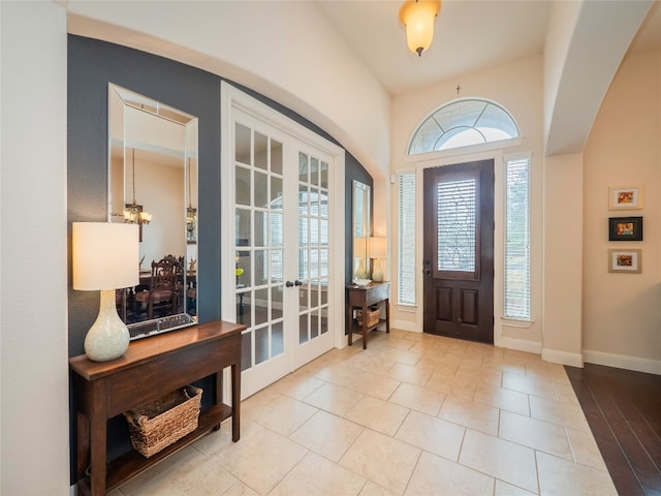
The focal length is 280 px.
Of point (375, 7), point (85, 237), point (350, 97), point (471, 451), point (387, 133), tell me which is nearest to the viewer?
point (85, 237)

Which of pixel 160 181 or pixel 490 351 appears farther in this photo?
pixel 490 351

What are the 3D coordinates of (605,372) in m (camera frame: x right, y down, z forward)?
(2.97, 1.34, 3.04)

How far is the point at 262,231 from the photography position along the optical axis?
265 cm

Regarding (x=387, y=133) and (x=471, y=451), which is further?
(x=387, y=133)

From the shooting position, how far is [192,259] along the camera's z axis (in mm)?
2031

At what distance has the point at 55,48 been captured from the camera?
1.38 metres

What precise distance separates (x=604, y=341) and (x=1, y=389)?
16.5ft

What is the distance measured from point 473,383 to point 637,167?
2985 millimetres

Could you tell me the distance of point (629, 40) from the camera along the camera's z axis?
1604mm

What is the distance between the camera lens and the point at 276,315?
2.79 metres

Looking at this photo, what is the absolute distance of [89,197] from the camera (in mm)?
1557

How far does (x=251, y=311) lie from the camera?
2518 millimetres

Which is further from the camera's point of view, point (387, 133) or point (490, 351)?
point (387, 133)

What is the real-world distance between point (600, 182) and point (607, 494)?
314 cm

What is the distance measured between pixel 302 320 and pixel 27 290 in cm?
222

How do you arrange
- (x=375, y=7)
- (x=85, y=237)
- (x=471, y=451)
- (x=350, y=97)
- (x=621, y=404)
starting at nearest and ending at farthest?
(x=85, y=237) → (x=471, y=451) → (x=621, y=404) → (x=375, y=7) → (x=350, y=97)

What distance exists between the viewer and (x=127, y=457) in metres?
1.58

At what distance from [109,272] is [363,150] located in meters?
3.17

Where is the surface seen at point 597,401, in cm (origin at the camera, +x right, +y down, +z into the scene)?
(234, 134, 246)

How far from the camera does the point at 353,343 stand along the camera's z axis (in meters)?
3.85

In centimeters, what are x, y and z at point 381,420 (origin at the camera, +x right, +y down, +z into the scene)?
(40, 133, 218)

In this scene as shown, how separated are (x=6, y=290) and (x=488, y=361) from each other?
4003 millimetres
